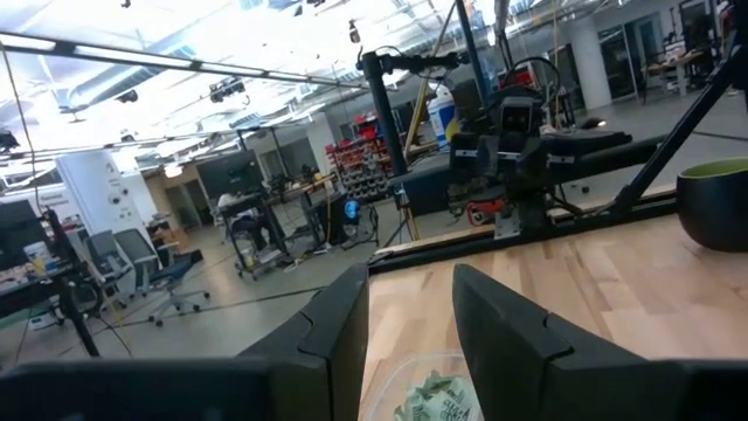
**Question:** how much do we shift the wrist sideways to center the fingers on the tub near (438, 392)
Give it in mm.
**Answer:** 47 millimetres right.

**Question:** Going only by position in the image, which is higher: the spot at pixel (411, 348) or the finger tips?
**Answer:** The finger tips.

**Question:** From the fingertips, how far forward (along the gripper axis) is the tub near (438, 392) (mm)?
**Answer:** 184 millimetres.

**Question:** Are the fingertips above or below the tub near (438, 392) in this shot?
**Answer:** Above.

